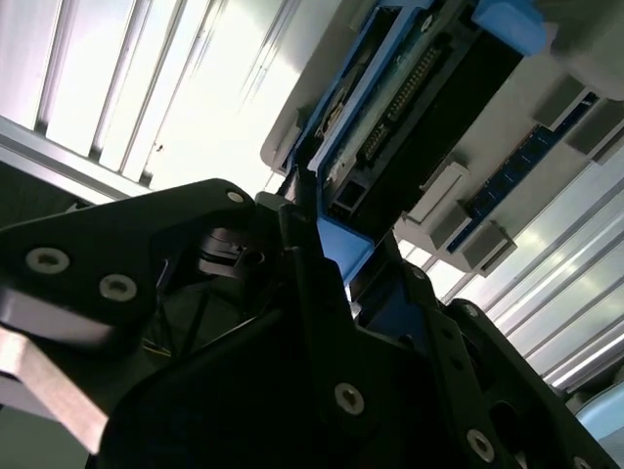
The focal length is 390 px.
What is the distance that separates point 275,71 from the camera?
0.260m

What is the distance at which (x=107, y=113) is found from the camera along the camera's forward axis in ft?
0.906

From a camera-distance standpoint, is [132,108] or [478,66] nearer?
[478,66]

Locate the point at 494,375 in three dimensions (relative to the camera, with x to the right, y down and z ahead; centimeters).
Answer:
(4.8, 3.7, 10.1)

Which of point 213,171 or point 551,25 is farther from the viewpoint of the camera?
point 213,171

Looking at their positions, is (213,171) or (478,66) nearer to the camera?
(478,66)

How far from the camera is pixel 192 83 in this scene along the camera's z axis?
265 millimetres

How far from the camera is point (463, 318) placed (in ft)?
0.378

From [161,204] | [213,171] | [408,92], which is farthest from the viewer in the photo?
[213,171]

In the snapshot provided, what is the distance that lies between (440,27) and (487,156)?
0.198m

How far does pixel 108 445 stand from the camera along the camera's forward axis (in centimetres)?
5.1

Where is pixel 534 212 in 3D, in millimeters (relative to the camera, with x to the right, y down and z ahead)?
(177, -17, 308)

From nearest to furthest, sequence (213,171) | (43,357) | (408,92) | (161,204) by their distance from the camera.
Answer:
1. (43,357)
2. (161,204)
3. (408,92)
4. (213,171)

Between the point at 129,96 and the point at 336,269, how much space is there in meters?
0.244

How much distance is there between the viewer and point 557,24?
0.131 meters

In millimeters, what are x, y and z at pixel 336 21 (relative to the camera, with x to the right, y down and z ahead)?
(16, -134, 241)

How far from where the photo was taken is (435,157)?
0.112 meters

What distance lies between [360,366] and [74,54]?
28.9 centimetres

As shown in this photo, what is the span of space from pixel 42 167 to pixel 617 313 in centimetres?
51.9

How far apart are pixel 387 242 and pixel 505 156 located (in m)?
0.189

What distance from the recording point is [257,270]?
0.358ft

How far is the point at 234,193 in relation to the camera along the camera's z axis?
11.0 centimetres
